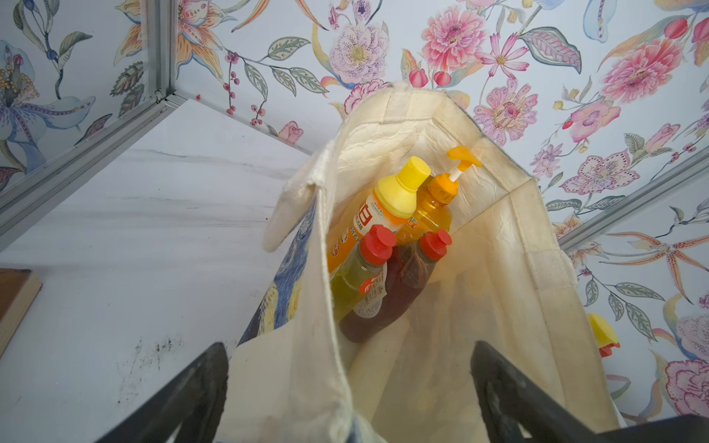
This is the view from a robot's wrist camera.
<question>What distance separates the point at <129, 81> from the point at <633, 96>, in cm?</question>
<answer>104.0 centimeters</answer>
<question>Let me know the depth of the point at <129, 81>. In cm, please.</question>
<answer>45.9 centimeters</answer>
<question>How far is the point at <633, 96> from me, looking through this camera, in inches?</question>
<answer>21.6 inches</answer>
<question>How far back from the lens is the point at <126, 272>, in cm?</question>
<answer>29.1 centimeters</answer>
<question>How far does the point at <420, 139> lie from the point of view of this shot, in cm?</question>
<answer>31.9 centimeters</answer>
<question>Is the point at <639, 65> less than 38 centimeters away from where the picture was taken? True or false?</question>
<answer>false</answer>
